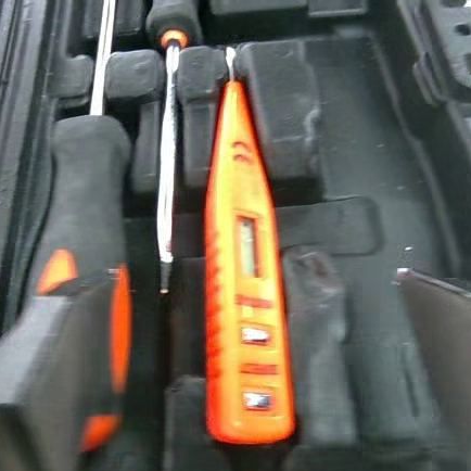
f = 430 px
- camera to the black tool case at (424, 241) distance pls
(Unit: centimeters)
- 13 cm
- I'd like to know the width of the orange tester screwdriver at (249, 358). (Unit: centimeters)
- 2 cm
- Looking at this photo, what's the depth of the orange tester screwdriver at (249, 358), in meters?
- 0.09 m
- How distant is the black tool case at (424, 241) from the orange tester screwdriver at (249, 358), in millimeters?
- 68 mm
